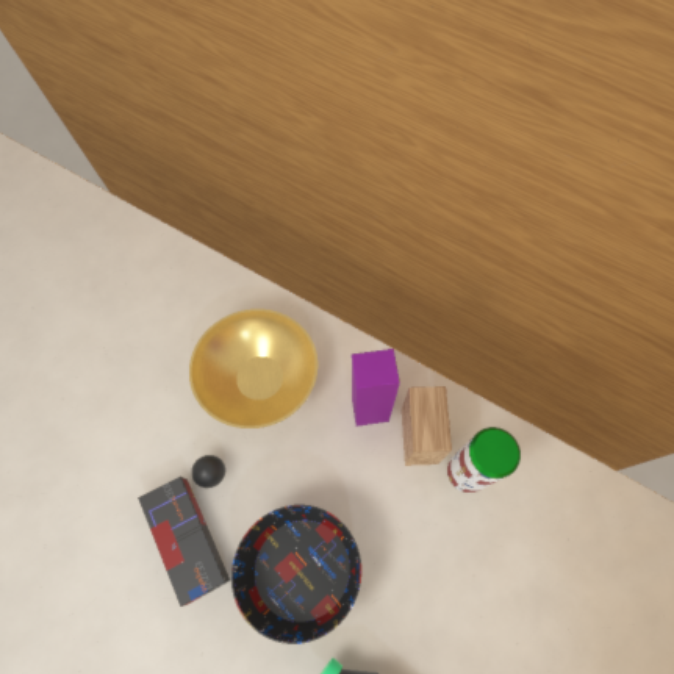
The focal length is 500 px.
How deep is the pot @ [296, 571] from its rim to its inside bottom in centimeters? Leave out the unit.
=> 6
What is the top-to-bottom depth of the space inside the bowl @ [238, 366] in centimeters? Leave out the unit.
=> 4
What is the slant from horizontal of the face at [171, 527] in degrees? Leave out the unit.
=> 0
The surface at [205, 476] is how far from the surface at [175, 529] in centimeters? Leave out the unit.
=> 7
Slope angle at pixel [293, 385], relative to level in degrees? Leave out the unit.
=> 34
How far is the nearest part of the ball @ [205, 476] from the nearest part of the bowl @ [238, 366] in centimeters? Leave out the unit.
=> 4
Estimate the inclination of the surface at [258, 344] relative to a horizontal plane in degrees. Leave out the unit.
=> 32
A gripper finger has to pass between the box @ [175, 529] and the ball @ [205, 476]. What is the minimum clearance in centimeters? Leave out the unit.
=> 1
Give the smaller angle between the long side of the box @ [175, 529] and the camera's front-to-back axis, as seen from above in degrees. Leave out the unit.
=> 24
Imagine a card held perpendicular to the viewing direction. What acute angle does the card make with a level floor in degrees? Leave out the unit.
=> 24
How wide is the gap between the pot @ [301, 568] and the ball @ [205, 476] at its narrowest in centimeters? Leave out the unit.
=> 8
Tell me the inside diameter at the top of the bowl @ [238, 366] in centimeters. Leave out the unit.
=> 15
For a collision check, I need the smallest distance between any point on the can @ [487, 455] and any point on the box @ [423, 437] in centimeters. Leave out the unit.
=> 1
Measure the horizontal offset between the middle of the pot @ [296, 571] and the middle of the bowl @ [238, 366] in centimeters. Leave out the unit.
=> 25
